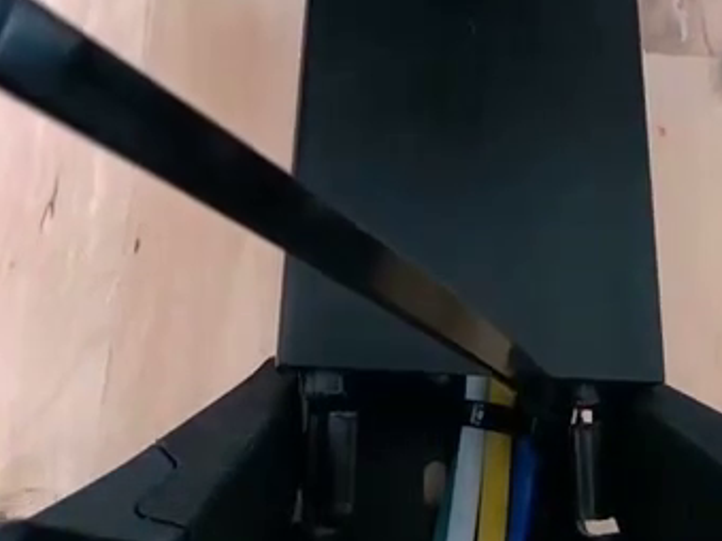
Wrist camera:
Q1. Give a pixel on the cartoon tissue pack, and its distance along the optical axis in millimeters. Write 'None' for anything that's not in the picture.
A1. None

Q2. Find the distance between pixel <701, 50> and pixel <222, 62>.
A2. 110 mm

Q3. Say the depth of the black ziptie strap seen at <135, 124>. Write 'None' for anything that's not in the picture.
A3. 45 mm

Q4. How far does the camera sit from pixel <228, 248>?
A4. 140 mm

